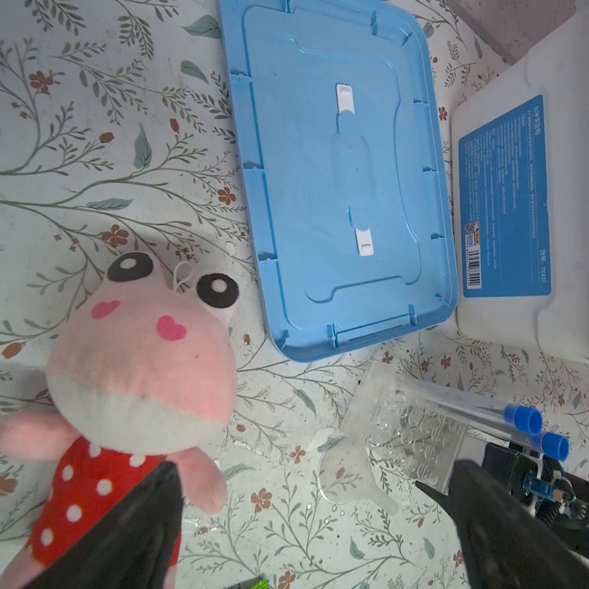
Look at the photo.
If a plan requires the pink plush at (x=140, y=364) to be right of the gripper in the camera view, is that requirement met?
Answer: No.
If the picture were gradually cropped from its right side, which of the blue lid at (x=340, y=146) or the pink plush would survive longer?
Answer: The pink plush.
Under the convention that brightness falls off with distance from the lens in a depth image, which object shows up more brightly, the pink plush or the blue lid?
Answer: The pink plush.
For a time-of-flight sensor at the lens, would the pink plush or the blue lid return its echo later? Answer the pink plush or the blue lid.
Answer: The blue lid.
